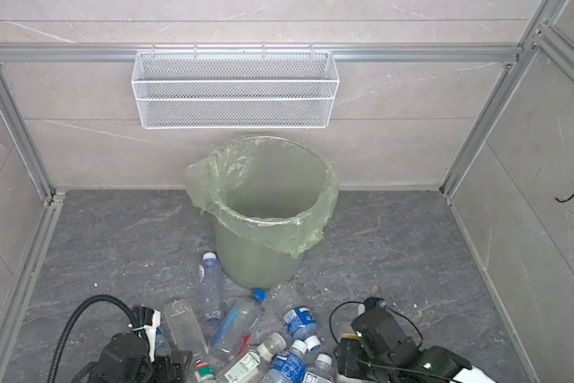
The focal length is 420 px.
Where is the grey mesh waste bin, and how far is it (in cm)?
(254, 263), 97.1 cm
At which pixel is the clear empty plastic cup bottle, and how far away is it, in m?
(186, 322), 0.961 m
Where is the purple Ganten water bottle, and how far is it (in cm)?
(211, 277), 102.8 cm
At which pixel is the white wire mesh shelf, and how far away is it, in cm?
(190, 95), 95.2 cm
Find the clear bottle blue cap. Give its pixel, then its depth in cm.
(239, 316), 95.7 cm
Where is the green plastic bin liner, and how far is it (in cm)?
(266, 186), 98.1 cm
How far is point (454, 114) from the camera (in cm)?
107.5
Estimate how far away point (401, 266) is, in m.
1.070
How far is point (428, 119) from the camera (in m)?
1.090
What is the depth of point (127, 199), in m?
1.213
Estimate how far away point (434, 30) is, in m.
0.912
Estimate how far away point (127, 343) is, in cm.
63.3
